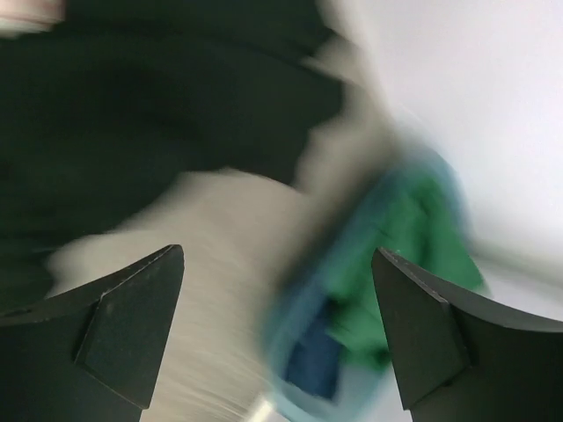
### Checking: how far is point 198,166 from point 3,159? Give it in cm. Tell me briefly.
The distance separating point 198,166 and point 3,159 is roughly 13.8 cm.

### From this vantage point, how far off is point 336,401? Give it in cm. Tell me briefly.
From where the picture was taken, point 336,401 is about 47.2 cm away.

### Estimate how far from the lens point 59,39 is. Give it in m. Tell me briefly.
Point 59,39 lies at roughly 0.229 m from the camera.

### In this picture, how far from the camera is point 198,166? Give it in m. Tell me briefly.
Point 198,166 has a depth from the camera of 0.311 m.

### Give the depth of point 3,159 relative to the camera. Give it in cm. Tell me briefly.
Point 3,159 sits 22.6 cm from the camera.

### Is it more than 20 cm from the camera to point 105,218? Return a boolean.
true

